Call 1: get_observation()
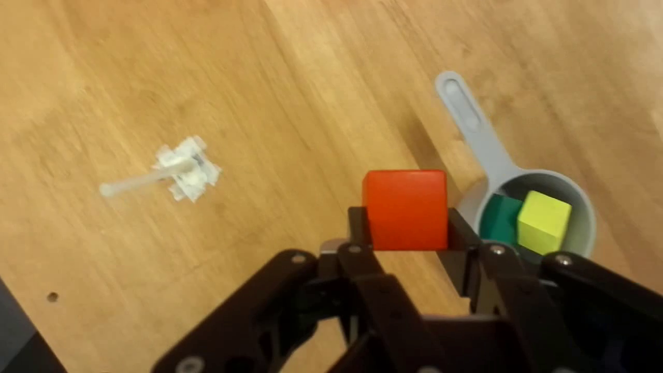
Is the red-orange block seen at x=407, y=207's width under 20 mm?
No.

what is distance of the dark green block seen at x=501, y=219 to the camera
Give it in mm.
284 mm.

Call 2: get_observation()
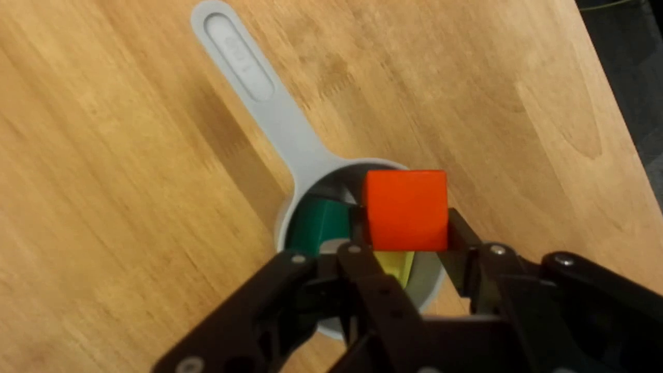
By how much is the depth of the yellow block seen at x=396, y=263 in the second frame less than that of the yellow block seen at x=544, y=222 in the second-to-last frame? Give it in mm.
88 mm.

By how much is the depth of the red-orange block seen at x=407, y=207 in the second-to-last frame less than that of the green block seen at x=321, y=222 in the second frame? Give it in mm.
24 mm.

